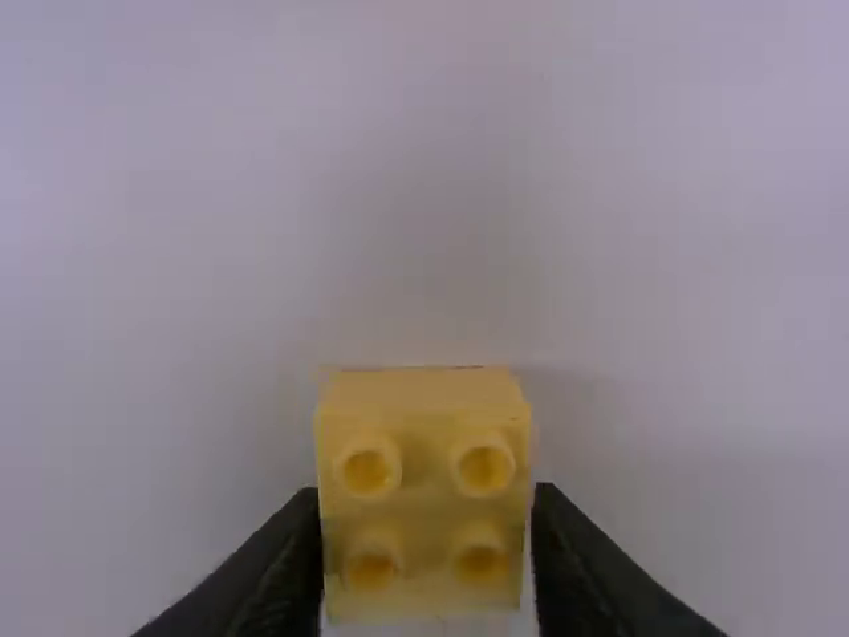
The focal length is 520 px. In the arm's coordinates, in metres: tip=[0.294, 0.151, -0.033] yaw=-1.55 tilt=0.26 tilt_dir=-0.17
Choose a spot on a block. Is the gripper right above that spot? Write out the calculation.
Block: pixel (422, 461)
Where the gripper would land: (429, 515)
Error right in the picture ≈ -0.002 m
Error up in the picture ≈ 0.019 m
Picture right, in the arm's axes = (cos(yaw), sin(yaw)) = (cos(-1.55), sin(-1.55)) = (0.021, -1.000)
Picture up, in the arm's axes = (-sin(yaw), cos(yaw)) = (1.000, 0.021)
Move = error right · picture right + error up · picture up = -0.002 · (0.021, -1.000) + 0.019 · (1.000, 0.021) = (0.019, 0.002) m
New position = tip + move = (0.294, 0.151) + (0.019, 0.002) = (0.313, 0.153) m
Distance to move = √(0.019² + 0.002²) = 0.019 m
Lined up (within 0.02 m)? 0.019 < 0.02, so yes
